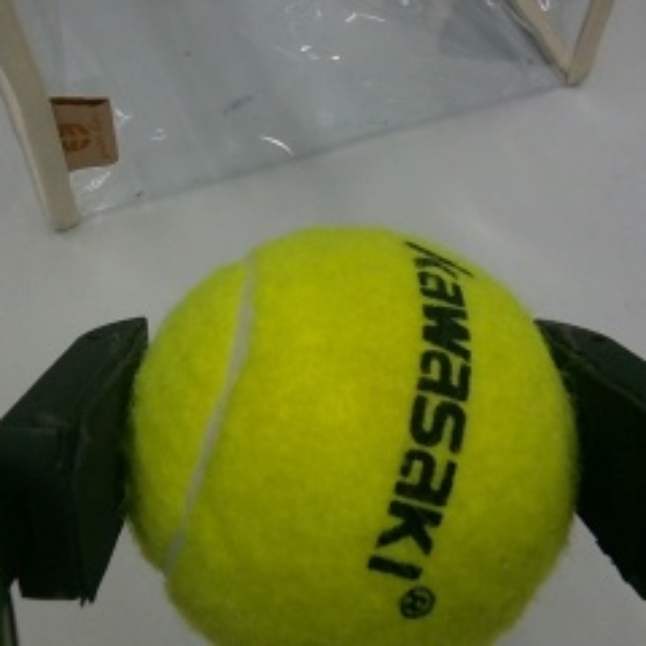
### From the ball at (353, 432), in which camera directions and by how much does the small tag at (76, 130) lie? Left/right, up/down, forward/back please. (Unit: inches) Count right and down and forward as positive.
(-2.9, -2.9, 4.8)

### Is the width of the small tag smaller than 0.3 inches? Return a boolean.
false

